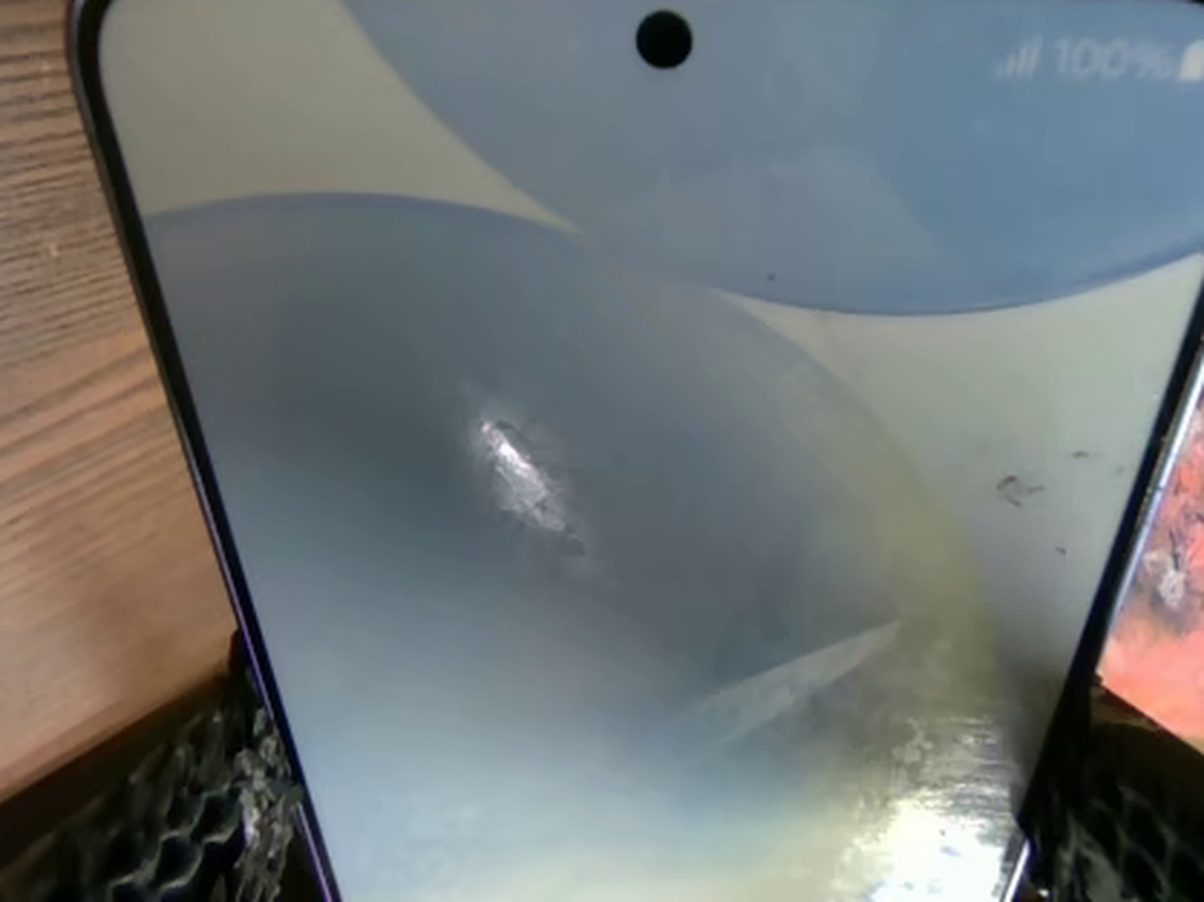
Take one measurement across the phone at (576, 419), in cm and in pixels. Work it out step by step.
True size ≈ 7.3 cm
Endpoints: (175, 412), (1180, 430)
Size in pixels = sqrt((1180 - 175)^2 + (430 - 412)^2) = 1005 px
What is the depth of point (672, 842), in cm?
9.2
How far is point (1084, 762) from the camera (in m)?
0.08
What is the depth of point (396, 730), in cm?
8.5
